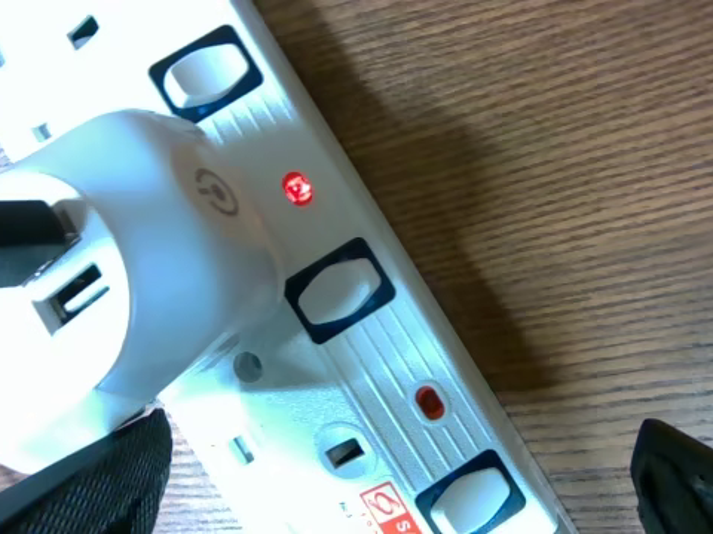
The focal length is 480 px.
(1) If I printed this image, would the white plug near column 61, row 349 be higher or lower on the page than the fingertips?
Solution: higher
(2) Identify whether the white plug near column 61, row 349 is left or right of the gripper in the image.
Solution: left
